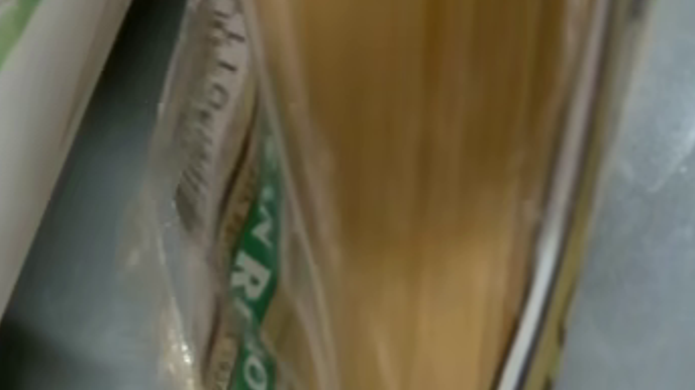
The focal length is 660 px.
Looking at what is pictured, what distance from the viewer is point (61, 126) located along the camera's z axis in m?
0.08

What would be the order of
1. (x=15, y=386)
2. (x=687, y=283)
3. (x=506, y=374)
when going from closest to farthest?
(x=506, y=374) → (x=687, y=283) → (x=15, y=386)

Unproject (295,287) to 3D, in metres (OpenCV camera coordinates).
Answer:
(-0.006, 0.011, 0.078)

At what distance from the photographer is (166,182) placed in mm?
113

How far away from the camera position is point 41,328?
0.12 metres

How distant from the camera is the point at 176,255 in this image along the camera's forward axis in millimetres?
117

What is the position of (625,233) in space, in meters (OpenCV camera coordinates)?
(0.046, 0.006, 0.106)

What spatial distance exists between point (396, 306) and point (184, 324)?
0.06 m

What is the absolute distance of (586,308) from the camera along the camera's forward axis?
0.361 feet

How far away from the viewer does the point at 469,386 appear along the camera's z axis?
7.3cm

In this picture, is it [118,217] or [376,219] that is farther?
[118,217]

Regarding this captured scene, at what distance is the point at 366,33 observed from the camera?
3.18 inches

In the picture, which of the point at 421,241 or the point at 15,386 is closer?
the point at 421,241

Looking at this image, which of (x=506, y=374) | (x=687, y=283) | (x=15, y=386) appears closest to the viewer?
(x=506, y=374)

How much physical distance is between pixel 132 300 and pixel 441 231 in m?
0.07

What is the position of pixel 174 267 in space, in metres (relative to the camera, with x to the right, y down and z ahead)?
(-0.030, 0.013, 0.117)

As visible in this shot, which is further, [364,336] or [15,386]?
[15,386]

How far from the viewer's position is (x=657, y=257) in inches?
4.18

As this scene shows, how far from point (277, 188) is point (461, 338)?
0.093 feet

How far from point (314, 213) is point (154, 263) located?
50 mm

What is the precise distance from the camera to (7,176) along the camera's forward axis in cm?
7.3

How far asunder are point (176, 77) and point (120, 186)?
22mm
